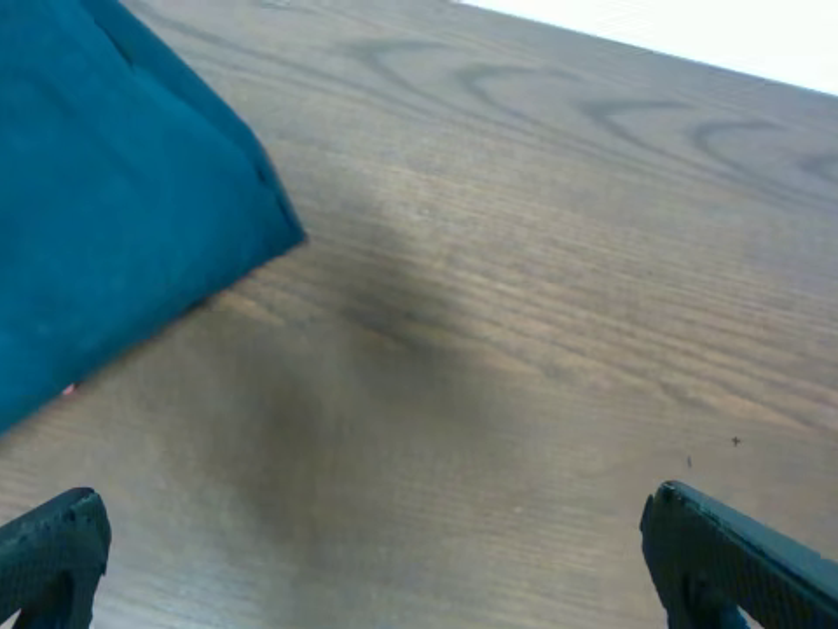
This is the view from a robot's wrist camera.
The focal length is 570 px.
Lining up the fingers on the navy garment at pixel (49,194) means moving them 154 millimeters left and 6 millimeters up.
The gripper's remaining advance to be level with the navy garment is 192 millimeters.
